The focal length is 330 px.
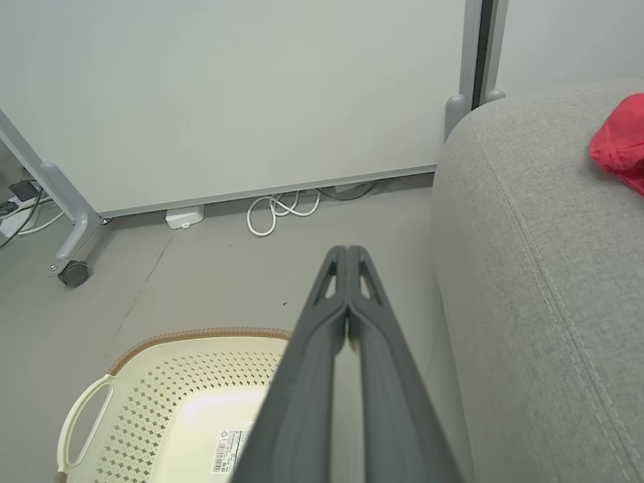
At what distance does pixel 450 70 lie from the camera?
2.001ft

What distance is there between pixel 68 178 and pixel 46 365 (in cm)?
43.5

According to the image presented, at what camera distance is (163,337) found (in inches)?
18.47

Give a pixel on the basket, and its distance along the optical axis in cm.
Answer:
(144, 375), 48.8 cm

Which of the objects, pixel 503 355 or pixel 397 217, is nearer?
pixel 503 355

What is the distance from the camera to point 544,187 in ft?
0.841

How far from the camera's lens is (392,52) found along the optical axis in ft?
1.949

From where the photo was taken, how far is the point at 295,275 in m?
0.712

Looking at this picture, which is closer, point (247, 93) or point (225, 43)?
point (225, 43)

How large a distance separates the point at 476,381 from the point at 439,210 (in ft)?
0.769

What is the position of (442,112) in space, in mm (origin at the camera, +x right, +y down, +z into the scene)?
(256, -275, 671)

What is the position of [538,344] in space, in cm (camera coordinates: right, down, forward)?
(14.0, 6.7, 20.0)

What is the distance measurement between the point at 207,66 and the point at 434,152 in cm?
50.4

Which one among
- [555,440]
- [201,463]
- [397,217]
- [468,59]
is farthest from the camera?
[397,217]

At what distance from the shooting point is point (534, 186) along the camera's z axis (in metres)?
0.264

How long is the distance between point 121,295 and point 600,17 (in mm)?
1120

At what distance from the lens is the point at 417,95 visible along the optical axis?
647mm

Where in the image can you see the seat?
(594, 302)

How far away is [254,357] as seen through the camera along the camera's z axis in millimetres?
482
